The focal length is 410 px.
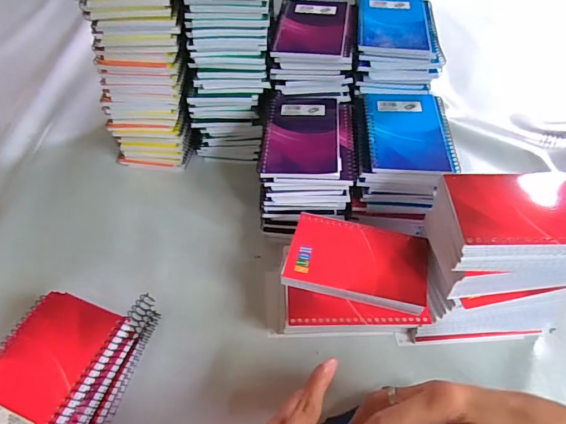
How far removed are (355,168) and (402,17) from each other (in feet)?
0.724

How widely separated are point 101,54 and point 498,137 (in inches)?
21.77

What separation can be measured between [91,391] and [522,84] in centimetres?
76.9

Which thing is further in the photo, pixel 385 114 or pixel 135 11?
pixel 385 114

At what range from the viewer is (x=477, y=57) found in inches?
29.06

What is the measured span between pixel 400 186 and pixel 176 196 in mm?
295

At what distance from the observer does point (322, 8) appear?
0.524 meters

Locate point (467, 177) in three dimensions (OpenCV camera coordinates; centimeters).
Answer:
(16.5, -3.1, 36.9)

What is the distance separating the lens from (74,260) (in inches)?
18.47

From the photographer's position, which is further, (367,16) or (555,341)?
(367,16)

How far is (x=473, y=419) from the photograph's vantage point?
0.250 meters

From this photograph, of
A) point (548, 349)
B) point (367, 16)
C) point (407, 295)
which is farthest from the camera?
point (367, 16)

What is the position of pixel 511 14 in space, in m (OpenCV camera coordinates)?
(0.470, -0.408, 0.850)

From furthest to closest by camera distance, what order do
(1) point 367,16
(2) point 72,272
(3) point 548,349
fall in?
1. (1) point 367,16
2. (2) point 72,272
3. (3) point 548,349

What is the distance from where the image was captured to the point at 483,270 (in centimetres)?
33.7

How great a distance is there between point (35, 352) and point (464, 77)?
71.7 centimetres

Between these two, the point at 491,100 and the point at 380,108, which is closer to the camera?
the point at 380,108

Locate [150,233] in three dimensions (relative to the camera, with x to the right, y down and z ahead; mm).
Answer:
(-165, 27, 513)

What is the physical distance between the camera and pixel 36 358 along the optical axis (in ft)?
1.140

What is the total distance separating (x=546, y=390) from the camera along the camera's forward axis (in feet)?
1.266

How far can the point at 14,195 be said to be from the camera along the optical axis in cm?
54.4

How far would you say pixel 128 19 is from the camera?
1.422ft

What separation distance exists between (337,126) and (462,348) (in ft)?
0.875
